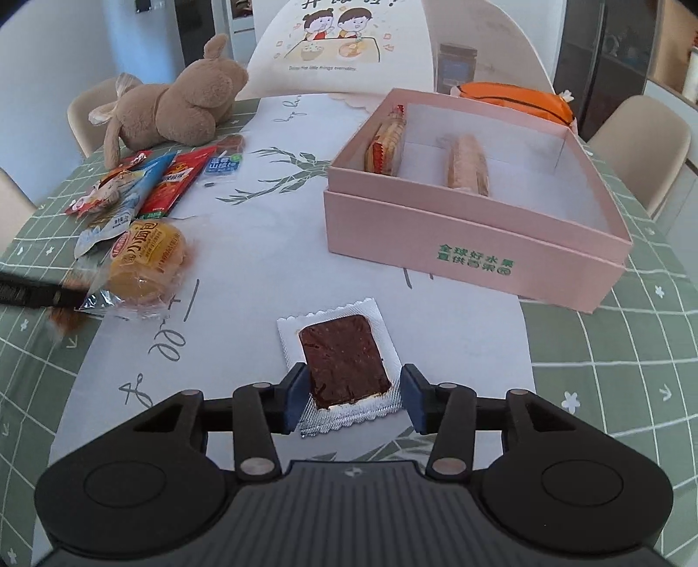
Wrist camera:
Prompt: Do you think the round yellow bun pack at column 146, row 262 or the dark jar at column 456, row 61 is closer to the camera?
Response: The round yellow bun pack, I think.

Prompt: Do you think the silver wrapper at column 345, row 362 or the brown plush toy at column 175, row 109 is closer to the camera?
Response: The silver wrapper, I think.

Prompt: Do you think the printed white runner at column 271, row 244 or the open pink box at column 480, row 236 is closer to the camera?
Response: The open pink box, I think.

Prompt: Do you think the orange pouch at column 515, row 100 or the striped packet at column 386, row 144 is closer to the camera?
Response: The striped packet, I think.

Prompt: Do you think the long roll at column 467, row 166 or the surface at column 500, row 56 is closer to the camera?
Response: The long roll at column 467, row 166, I think.

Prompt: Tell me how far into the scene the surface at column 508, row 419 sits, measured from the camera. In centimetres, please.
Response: That's 7.6 centimetres.

